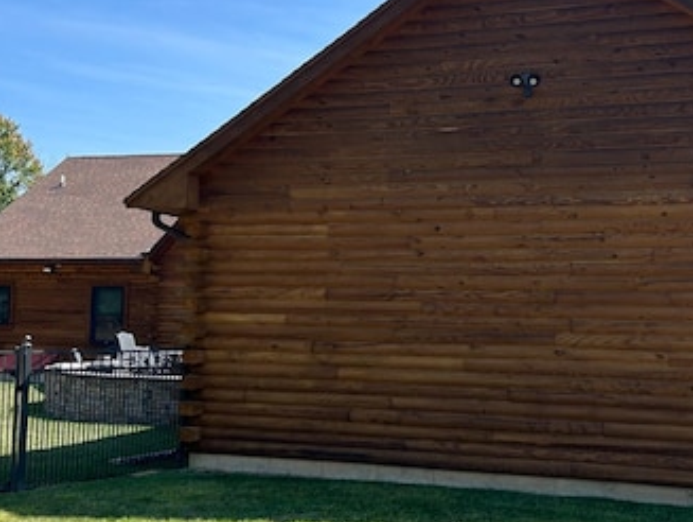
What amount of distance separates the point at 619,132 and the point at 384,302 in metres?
3.25

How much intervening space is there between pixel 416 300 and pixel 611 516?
3.09 meters

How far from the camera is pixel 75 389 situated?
14309mm

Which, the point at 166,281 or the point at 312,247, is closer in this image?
the point at 312,247

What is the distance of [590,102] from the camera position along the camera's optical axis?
8.83 metres

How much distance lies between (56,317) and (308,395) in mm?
15240

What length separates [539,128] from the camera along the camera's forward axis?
8.99m

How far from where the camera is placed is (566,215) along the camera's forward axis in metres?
8.80

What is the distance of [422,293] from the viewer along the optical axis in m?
9.30

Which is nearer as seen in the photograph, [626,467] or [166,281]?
[626,467]

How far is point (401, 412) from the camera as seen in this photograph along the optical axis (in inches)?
366

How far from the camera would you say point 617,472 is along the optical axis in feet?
27.9

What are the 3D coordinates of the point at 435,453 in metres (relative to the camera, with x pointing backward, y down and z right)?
(-9.15, 2.20, 1.02)

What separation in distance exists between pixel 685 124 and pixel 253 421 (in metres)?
6.05

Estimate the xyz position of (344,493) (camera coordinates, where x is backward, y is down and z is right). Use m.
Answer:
(-8.66, 2.52, -0.03)

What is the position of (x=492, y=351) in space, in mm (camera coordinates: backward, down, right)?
(-8995, 1015, 1649)

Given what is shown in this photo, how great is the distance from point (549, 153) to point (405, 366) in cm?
293

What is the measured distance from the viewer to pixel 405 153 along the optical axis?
945cm

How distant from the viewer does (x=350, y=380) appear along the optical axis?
9.50 meters

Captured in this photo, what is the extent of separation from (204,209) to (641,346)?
17.8 ft
